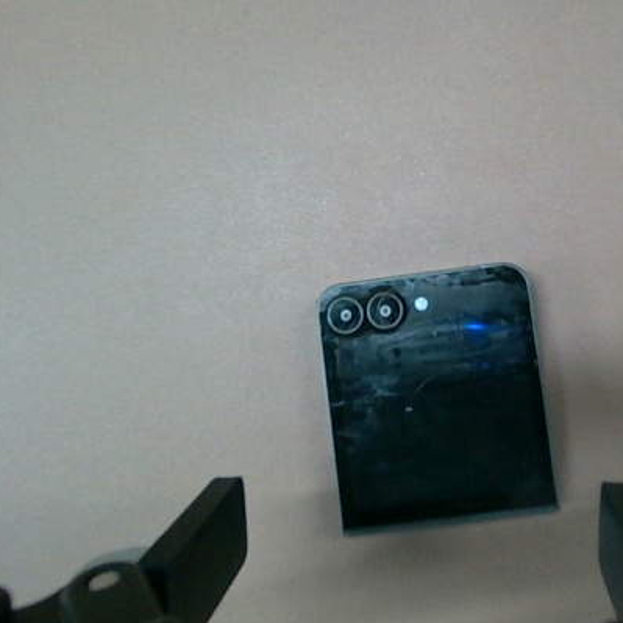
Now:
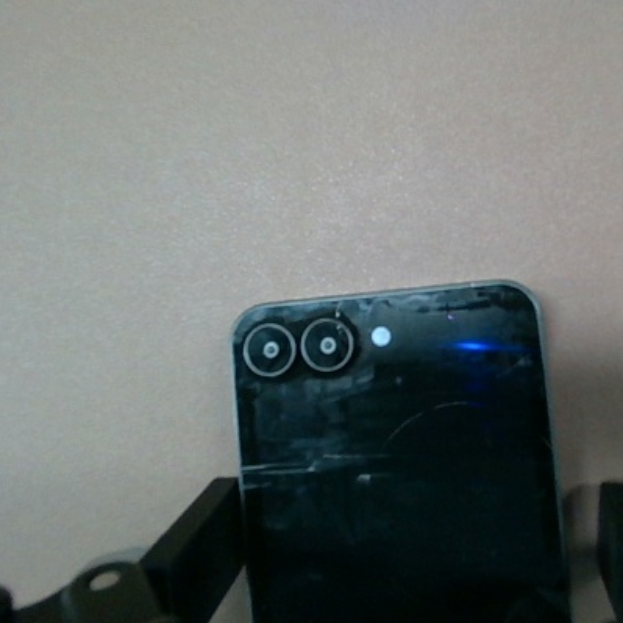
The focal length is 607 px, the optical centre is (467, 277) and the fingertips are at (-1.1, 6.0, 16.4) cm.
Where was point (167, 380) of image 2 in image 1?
[265, 342]
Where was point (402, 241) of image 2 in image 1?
[429, 237]
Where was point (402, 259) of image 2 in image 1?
[430, 251]
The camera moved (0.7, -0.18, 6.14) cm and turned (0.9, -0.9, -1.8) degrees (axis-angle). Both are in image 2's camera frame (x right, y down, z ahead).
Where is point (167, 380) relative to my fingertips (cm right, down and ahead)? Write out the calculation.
Match in image 1: (265, 342)
Lens distortion: small
Corrected for the turn = (265, 342) rotated by (-0.9, 0.9, 1.8) degrees = (273, 345)
Shift in x = 273 − 167 = 106 px
Pixels from centre = 273 − 467 = -194 px
Depth = (focal length × move right − pixels from centre × move ahead) ÷ shift = (607 × 0.7 − (-194) × 6.14) ÷ 106 = (424.9 − (-1191.16)) ÷ 106 = 1616.06 ÷ 106 = 15.2 cm
Right of the camera = (x − centre x) × depth ÷ focal length = (167 − 467) × 15.2 ÷ 607 = -7.5 cm
Down from the camera = (y − centre y) × depth ÷ focal length = (380 − 277) × 15.2 ÷ 607 = 2.6 cm
Offset = (right, down, depth) − fingertips = (-7.5, 2.6, 15.2) − (-1.1, 6.0, 16.4) = (-6.4, -3.4, -1.2) cm
Between the fingers? no
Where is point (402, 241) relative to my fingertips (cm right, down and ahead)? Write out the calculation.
Match in image 1: (429, 237)
Lens distortion: small
Corrected for the turn = (429, 237) rotated by (-0.9, 0.9, 1.8) degrees = (440, 246)
Shift in x = 440 − 402 = 38 px
Pixels from centre = 440 − 467 = -27 px
Depth = (focal length × move right − pixels from centre × move ahead) ÷ shift = (607 × 0.7 − (-27) × 6.14) ÷ 38 = (424.9 − (-165.78)) ÷ 38 = 590.68 ÷ 38 = 15.5 cm
Right of the camera = (x − centre x) × depth ÷ focal length = (402 − 467) × 15.5 ÷ 607 = -1.7 cm
Down from the camera = (y − centre y) × depth ÷ focal length = (241 − 277) × 15.5 ÷ 607 = -0.9 cm
Offset = (right, down, depth) − fingertips = (-1.7, -0.9, 15.5) − (-1.1, 6.0, 16.4) = (-0.6, -6.9, -0.9) cm
Between the fingers? no
